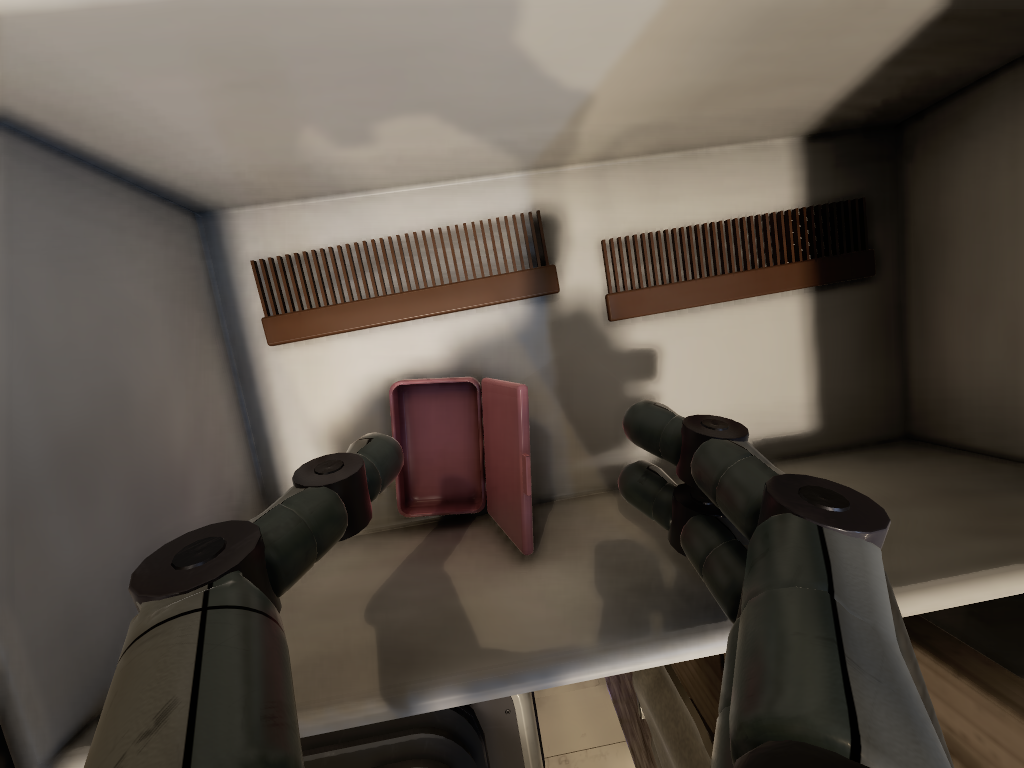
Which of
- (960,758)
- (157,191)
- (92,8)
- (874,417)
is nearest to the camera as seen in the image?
(92,8)

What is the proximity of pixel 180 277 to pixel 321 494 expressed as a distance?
0.141 metres

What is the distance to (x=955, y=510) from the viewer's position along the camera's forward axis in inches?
5.49

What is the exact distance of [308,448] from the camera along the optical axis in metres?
0.189

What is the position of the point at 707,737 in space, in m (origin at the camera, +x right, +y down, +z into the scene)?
(0.111, 0.200, 0.204)

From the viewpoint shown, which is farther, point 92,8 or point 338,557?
point 338,557

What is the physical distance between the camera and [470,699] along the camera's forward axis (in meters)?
0.098

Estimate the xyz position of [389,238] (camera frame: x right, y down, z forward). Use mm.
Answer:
(-61, -72, 178)

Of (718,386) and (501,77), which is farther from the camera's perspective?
(718,386)

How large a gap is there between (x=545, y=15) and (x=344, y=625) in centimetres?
19.9

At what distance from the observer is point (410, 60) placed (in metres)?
0.104

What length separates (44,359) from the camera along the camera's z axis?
0.106 metres

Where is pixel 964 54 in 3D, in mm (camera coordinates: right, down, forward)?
(177, -129, 141)

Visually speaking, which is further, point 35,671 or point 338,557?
point 338,557

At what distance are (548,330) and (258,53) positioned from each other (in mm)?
142

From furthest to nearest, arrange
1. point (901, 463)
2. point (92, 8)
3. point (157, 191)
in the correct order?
1. point (901, 463)
2. point (157, 191)
3. point (92, 8)

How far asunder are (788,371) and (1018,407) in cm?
8.7

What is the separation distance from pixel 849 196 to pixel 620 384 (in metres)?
0.160

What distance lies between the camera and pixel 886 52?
0.435ft

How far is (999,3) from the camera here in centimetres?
11.7

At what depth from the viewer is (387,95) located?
0.382ft

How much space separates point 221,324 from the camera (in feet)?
0.587

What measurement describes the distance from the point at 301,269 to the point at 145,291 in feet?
0.189
